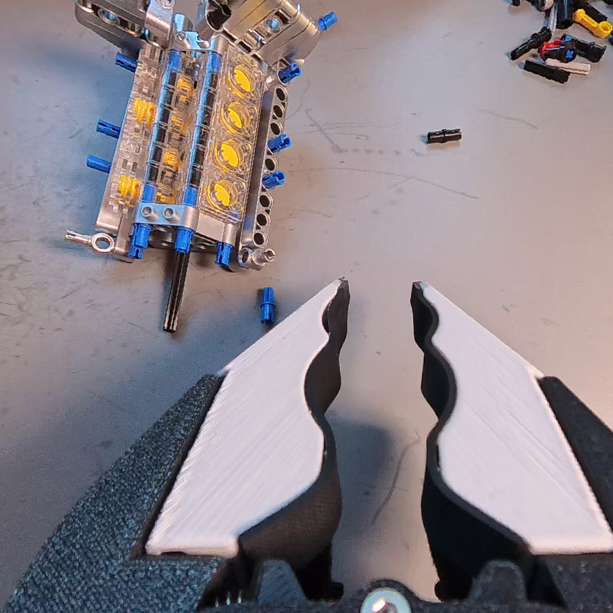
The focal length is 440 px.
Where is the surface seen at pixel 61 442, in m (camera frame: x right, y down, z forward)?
(-0.085, 0.050, 0.174)

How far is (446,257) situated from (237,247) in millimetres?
89

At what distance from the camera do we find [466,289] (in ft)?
0.584

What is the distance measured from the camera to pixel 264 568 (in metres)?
0.060

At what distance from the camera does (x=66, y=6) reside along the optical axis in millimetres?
268

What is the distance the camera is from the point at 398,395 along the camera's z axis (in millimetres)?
164

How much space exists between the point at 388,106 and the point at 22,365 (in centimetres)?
19.4

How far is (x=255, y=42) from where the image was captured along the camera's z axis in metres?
0.191

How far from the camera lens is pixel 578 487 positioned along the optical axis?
2.46 inches

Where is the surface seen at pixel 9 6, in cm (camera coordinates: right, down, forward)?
(-14.7, -15.3, 27.1)

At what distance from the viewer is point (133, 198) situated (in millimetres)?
184

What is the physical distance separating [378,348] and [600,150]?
15.1cm

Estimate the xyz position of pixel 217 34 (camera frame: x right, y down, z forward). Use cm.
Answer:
(-3.0, -10.2, 18.3)

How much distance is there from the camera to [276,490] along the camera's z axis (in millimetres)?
71

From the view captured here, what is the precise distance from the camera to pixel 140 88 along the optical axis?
191mm
